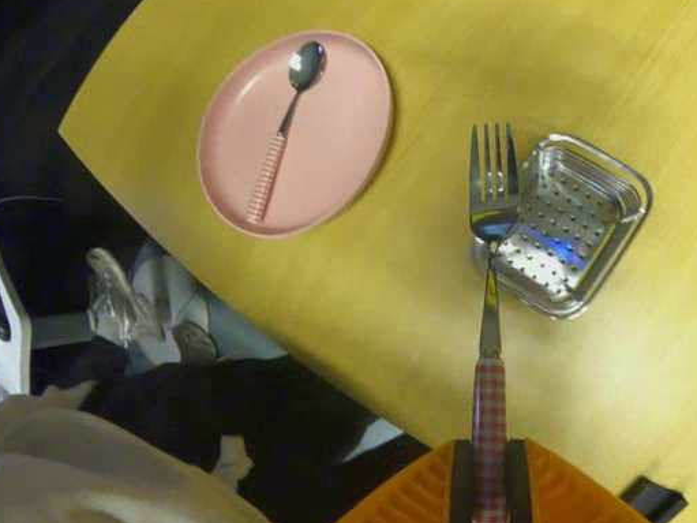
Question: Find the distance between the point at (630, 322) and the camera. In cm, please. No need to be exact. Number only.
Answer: 28

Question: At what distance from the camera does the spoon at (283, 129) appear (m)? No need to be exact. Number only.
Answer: 0.39

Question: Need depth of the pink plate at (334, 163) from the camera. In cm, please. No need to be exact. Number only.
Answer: 38

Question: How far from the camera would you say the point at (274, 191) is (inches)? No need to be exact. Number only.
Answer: 16

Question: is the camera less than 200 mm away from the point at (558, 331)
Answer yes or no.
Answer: No.

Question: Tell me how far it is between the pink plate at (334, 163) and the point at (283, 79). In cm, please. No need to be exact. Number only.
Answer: 12

